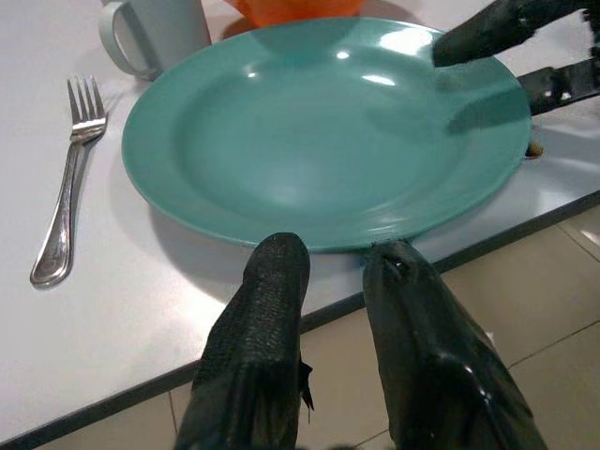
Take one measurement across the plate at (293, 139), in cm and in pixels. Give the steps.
Real size ≈ 19.9 cm
Edge pixels: (123, 162), (528, 108)
Apparent size = √((528 − 123)² + (162 − 108)²) = 409 px
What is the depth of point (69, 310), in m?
0.175
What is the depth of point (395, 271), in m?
0.078
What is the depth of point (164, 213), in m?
0.158
